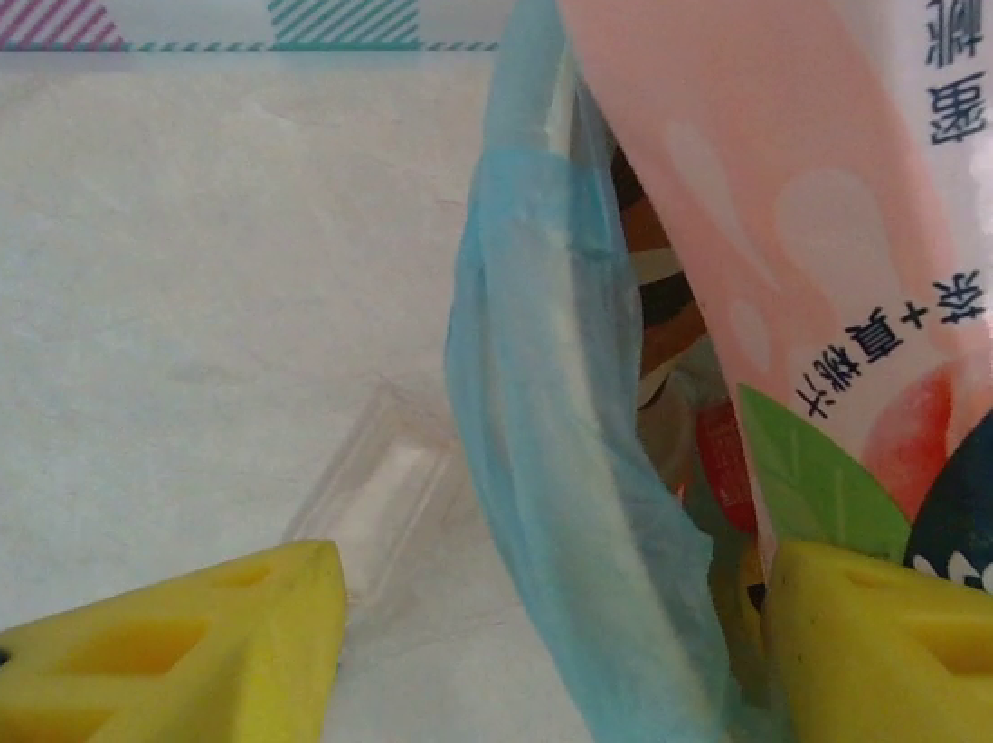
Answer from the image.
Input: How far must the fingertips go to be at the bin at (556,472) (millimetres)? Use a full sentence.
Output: Right now, the bin at (556,472) is 17 millimetres from the gripper tips.
